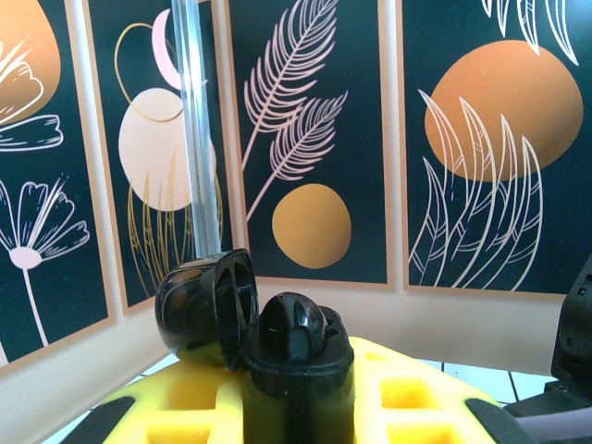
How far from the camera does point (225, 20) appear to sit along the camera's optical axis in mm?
773

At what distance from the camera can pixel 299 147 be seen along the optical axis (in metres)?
0.755

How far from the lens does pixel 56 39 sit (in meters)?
0.548

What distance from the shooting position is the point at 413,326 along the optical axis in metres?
0.714

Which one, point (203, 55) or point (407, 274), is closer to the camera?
point (407, 274)

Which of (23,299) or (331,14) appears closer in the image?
(23,299)

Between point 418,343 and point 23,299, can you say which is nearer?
point 23,299

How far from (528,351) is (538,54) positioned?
498mm

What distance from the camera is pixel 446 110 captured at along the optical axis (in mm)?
637

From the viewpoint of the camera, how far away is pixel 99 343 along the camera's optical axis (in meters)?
0.610

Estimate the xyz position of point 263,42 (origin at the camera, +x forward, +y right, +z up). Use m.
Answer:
(0.748, -0.064, 0.374)

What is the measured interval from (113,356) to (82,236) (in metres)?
0.219

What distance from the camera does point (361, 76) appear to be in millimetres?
684

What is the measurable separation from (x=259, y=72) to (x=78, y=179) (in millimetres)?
410

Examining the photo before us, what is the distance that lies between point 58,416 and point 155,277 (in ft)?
0.898

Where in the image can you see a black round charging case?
(296, 348)

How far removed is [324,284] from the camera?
2.558 ft

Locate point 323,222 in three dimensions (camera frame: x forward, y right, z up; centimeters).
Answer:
(76.0, 6.0, 0.3)
